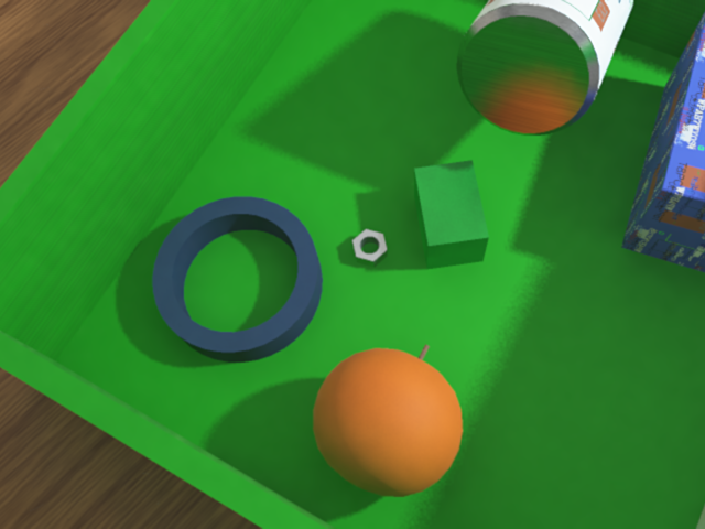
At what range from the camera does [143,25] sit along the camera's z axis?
1.257 feet

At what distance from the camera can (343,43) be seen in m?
0.514

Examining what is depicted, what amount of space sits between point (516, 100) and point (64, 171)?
0.237m

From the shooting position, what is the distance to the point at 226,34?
0.448 m

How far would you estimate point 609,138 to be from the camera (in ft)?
1.539

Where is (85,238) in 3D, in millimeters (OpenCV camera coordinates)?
(-153, -15, 410)

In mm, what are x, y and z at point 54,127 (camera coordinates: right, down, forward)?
(-150, -69, 362)

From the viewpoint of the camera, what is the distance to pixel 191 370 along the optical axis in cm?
43.0

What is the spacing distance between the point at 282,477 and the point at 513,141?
25.8cm

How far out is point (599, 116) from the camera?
47.6 cm

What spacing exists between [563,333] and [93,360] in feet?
0.930

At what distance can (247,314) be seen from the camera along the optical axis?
0.441m

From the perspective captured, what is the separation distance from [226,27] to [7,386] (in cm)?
25.8

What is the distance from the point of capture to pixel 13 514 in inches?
16.11

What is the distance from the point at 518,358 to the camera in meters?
0.418

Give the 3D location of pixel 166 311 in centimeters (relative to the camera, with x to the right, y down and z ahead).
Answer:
(-10.9, 2.7, 42.0)
